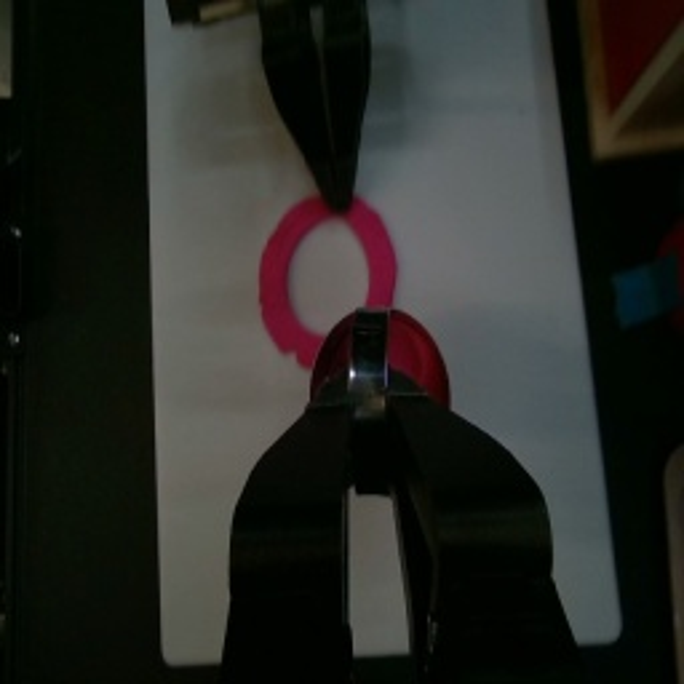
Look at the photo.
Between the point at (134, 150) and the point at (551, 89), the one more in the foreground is the point at (551, 89).
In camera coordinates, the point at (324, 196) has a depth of 25 centimeters.
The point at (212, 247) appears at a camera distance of 26 centimeters.
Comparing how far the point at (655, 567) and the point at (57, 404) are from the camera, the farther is the point at (57, 404).
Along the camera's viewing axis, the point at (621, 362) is 23 centimeters out.
